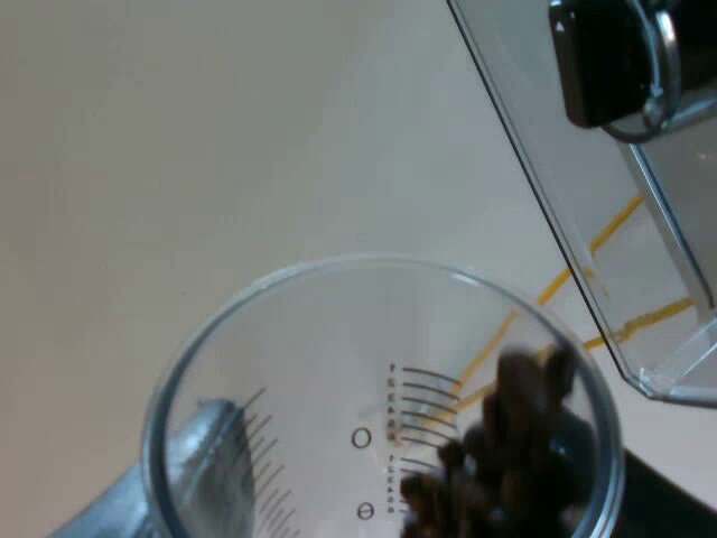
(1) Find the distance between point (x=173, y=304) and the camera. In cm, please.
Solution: Close to 62.5 cm.
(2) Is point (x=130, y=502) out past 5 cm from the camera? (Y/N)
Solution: Y
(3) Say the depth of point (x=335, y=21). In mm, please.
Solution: Its depth is about 621 mm.
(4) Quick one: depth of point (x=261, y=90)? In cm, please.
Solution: Roughly 61.6 cm from the viewpoint.
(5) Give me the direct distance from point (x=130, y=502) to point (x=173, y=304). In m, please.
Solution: Around 0.564 m, point to point.
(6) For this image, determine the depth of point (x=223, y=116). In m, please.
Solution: Roughly 0.613 m from the viewpoint.
